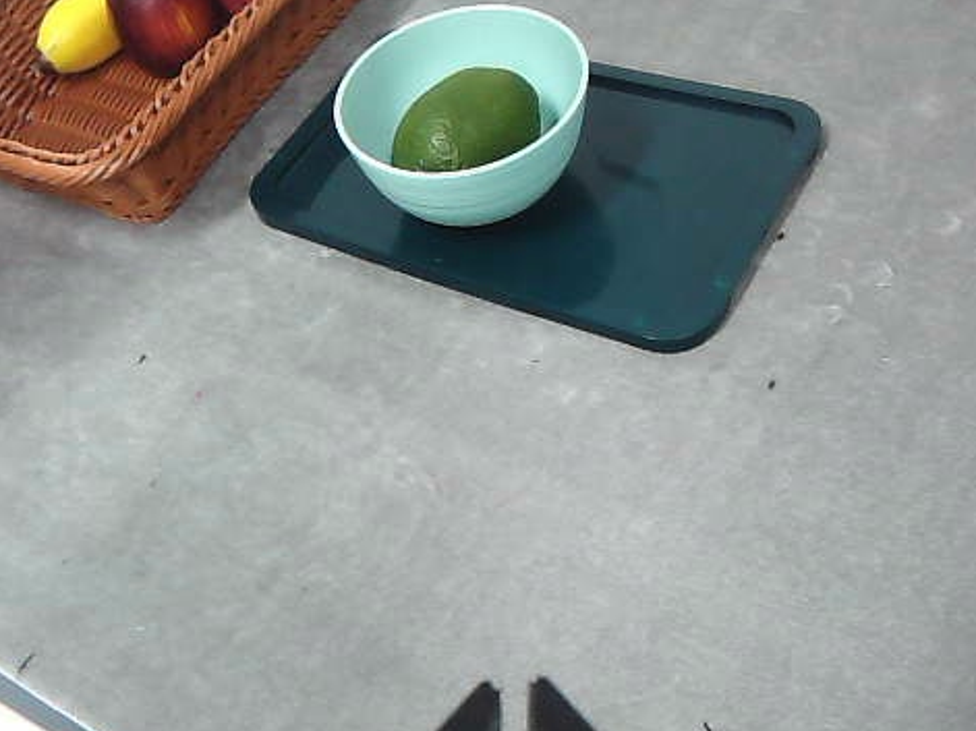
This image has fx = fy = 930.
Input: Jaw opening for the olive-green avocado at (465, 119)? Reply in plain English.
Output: 6.4cm
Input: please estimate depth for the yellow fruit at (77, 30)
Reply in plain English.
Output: It's about 55.0cm away.
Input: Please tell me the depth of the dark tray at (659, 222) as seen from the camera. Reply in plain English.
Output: That's 45.1cm.
